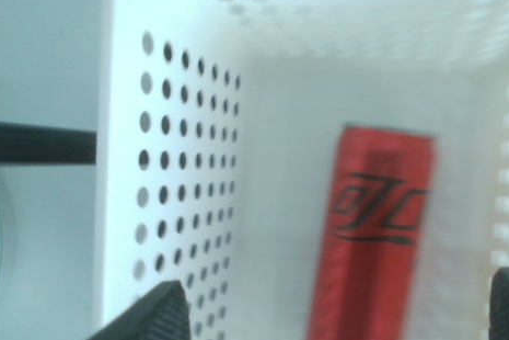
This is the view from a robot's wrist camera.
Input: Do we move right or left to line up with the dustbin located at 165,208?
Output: Left, that's it.
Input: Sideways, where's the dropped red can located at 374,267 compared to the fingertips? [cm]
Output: Roughly 1.7 cm right for the dropped red can located at 374,267.
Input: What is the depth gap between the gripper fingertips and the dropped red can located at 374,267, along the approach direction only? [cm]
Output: Still 9.4 cm.
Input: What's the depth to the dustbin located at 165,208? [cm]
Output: I'd estimate 20.7 cm.
